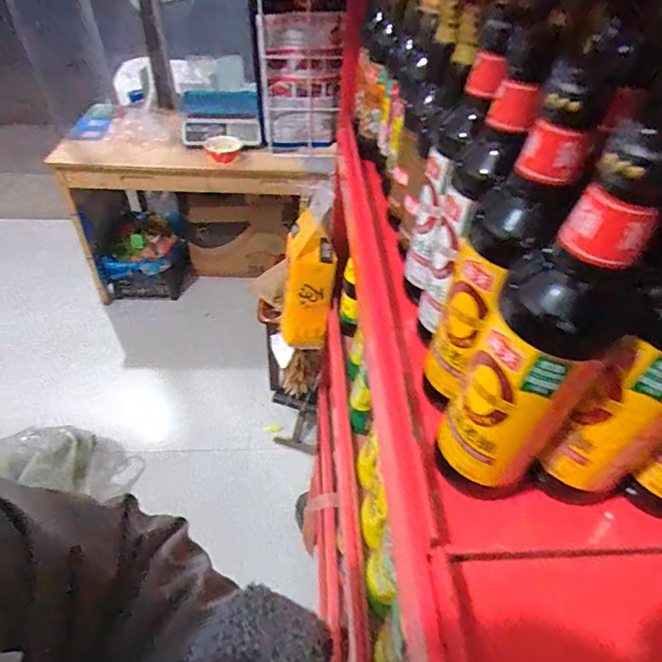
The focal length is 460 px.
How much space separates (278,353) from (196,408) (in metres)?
1.019

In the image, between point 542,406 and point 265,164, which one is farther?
point 265,164

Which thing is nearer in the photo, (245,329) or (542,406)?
(542,406)

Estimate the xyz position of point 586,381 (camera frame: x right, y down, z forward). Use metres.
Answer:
(0.131, 0.026, 0.236)

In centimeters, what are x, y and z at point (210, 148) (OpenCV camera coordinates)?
(-48.9, -73.8, 185.4)

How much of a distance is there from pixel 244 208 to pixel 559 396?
2.218 m

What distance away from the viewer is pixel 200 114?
1.879 meters

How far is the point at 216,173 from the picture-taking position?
182.2cm

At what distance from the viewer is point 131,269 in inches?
89.22

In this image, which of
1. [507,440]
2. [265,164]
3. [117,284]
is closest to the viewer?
[507,440]

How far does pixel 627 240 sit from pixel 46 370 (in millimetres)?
2810

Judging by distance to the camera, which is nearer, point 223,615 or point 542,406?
point 542,406

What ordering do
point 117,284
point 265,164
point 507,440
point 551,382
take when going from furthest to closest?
1. point 117,284
2. point 265,164
3. point 507,440
4. point 551,382

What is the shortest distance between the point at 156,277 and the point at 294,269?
5.223 ft

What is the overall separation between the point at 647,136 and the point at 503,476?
21.2 cm

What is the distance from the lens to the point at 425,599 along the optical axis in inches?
11.64

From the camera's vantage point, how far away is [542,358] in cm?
22.0

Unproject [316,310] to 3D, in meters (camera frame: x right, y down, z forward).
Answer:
(-0.031, -0.044, 0.991)

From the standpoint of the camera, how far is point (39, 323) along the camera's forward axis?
2498mm

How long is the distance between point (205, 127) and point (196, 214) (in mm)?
584

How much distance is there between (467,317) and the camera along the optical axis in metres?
0.302

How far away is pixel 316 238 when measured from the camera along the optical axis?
90.3 cm

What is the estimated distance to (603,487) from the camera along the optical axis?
305mm
